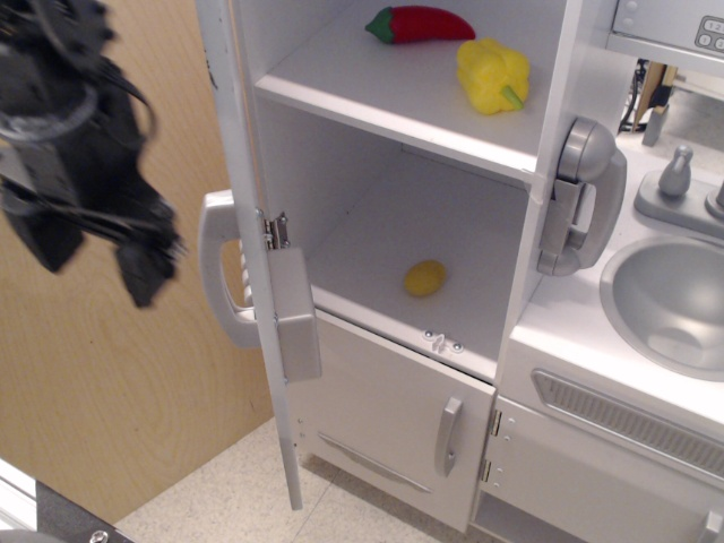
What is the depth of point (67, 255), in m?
0.357
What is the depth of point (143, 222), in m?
0.287
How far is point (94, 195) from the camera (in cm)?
29.5
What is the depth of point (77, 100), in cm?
26.4
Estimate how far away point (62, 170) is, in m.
0.275
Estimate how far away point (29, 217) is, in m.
0.322
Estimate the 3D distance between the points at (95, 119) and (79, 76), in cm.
2.8
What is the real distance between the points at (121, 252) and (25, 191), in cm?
6.2
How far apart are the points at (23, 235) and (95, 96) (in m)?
0.094
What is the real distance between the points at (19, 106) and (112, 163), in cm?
5.1
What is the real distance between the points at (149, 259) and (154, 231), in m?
0.014
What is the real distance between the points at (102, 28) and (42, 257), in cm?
12.9
